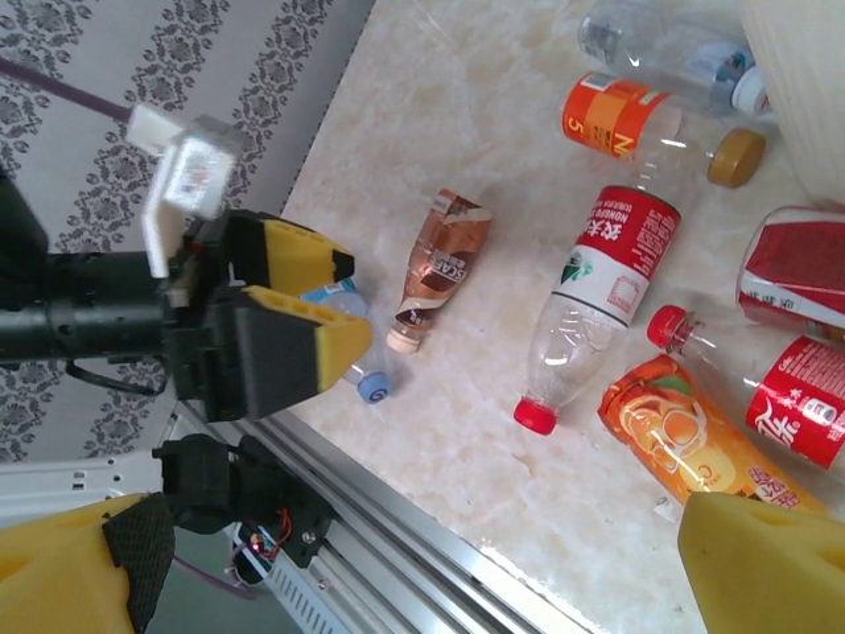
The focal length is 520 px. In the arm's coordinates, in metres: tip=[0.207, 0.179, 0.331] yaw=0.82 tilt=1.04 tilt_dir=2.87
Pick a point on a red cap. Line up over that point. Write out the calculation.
Red cap: at (532, 415)
Where the gripper would land: (742, 541)
Gap right in the picture ≈ -0.112 m
Gap up in the picture ≈ 0.089 m
Picture right, in the arm's axes = (cos(yaw), sin(yaw)) = (cos(0.82), sin(0.82)) = (0.682, 0.731)
Picture up, in the arm's axes = (-sin(yaw), cos(yaw)) = (-0.731, 0.682)
Move = gap right × picture right + gap up × picture up = -0.112 × (0.682, 0.731) + 0.089 × (-0.731, 0.682) = (-0.141, -0.021) m
New position = tip + move = (0.207, 0.179) + (-0.141, -0.021) = (0.066, 0.158) m
Length of the move = √((-0.141)² + (-0.021)²) = 0.143 m
Already lined up (within 0.02 m)? 0.143 ≥ 0.02, so no
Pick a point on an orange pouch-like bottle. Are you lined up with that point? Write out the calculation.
Orange pouch-like bottle: at (655, 408)
Where the gripper would land: (742, 541)
Gap right in the picture ≈ -0.021 m
Gap up in the picture ≈ 0.075 m
Picture right, in the arm's axes = (cos(yaw), sin(yaw)) = (cos(0.82), sin(0.82)) = (0.682, 0.731)
Picture up, in the arm's axes = (-sin(yaw), cos(yaw)) = (-0.731, 0.682)
Move = gap right × picture right + gap up × picture up = -0.021 × (0.682, 0.731) + 0.075 × (-0.731, 0.682) = (-0.069, 0.036) m
New position = tip + move = (0.207, 0.179) + (-0.069, 0.036) = (0.138, 0.215) m
Length of the move = √((-0.069)² + 0.036²) = 0.078 m
Lined up (within 0.02 m)? 0.078 ≥ 0.02, so no
